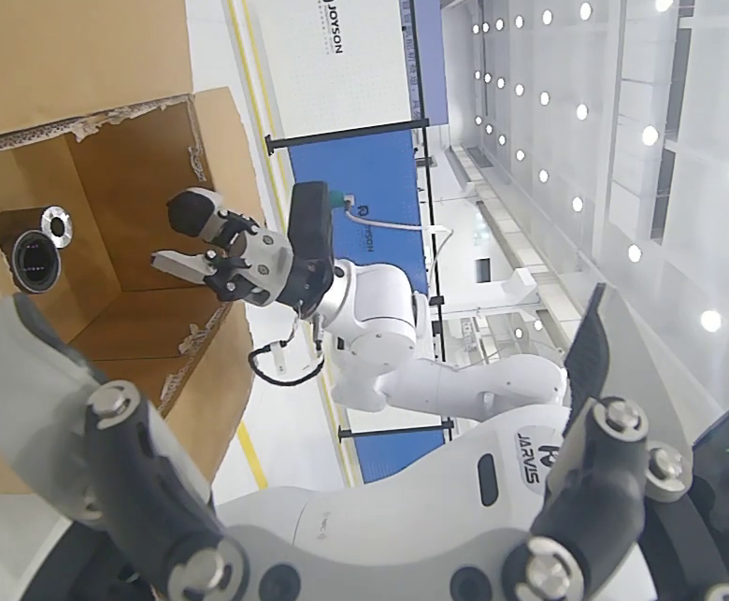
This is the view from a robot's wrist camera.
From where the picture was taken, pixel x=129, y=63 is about 0.328 meters away.
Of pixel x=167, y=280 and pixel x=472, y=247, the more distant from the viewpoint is pixel x=472, y=247.
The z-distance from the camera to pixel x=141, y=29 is 0.340 meters.
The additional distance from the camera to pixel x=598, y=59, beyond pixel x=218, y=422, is 5.951 meters.
